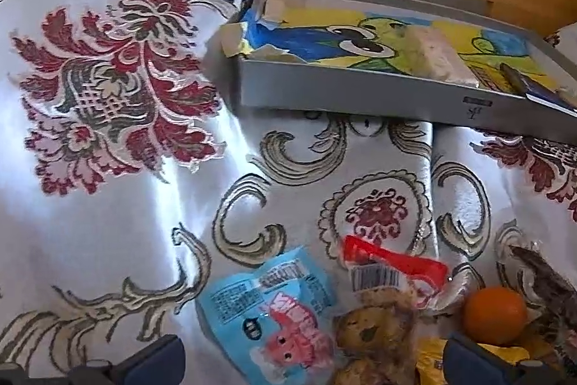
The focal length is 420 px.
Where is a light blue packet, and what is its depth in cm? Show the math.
Location: (265, 315)
Edges: (225, 351), (331, 306)
Apparent size = √((331 − 225)² + (351 − 306)²) = 115 px
Actual size ≈ 5.7 cm
Distance from the camera = focal length × actual size / apparent size = 420 × 5.7 / 115 = 20.8 cm
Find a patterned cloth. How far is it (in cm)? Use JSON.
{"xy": [59, 179], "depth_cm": 19.4}
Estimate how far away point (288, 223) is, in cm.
24.7
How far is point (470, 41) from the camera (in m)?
0.45
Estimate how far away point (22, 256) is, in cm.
15.0
